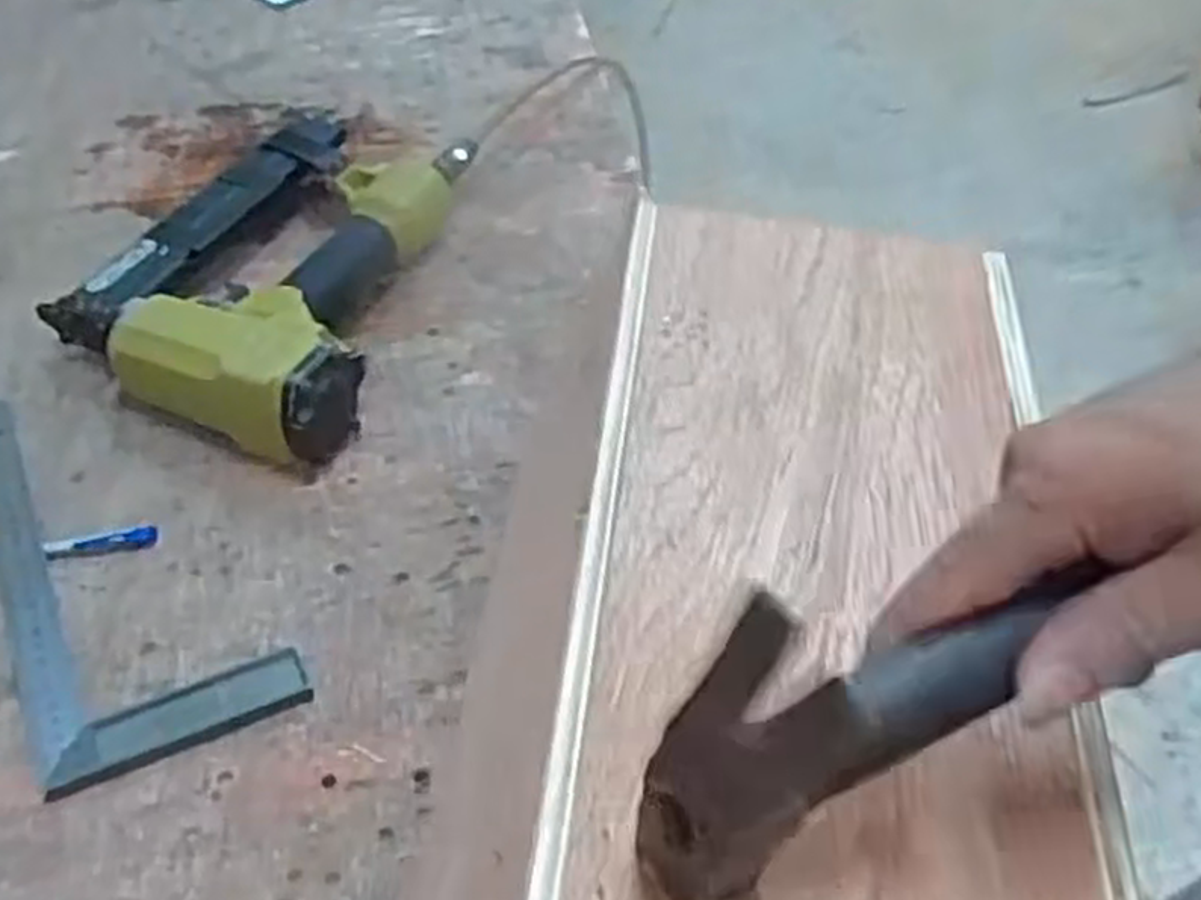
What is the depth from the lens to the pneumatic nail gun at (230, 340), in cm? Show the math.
Edges: (333, 116), (198, 432)
Actual span across the view ≈ 23.5 cm
Span in the image = sqrt((333 - 198)^2 + (432 - 116)^2) = 344 px
Focal length ≈ 1180 px
Depth = focal length * actual span / span in the image = 1180 * 23.5 / 344 = 80.6 cm
